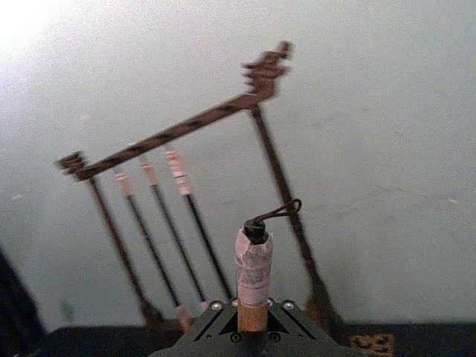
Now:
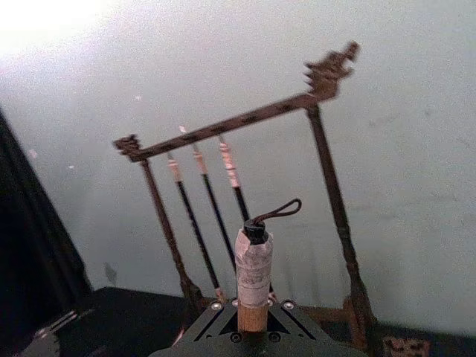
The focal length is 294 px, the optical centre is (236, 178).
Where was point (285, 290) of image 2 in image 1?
hidden
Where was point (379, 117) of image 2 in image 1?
[320, 116]
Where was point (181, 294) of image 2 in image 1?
[141, 322]
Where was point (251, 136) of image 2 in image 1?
[199, 144]
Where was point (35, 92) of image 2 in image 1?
out of view
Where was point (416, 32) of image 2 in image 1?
[345, 32]
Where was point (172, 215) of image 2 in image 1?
[126, 235]
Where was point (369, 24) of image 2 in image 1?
[301, 26]
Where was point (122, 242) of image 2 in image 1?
[74, 270]
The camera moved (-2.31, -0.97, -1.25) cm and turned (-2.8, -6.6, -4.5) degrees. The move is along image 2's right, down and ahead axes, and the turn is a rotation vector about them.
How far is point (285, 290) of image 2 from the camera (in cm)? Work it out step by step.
Same point in image 1: hidden, so can't triangulate
Estimated depth: about 51.3 cm
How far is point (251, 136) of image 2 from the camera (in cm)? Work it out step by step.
Same point in image 1: (199, 144)
Lens distortion: small
Without the rotation = (199, 144) rotated by (2.8, 6.6, 4.5) degrees = (236, 128)
Shift in x = 236 - 251 = -15 px
Pixels from centre = 236 - 236 = 0 px
Depth = (focal length * move right - pixels from centre * move ahead) / shift = (294 * (-2.31) - 0 * (-1.25)) / (-15) = (-679.14 - 0) / (-15) = -679.14 / (-15) = 45.3 cm
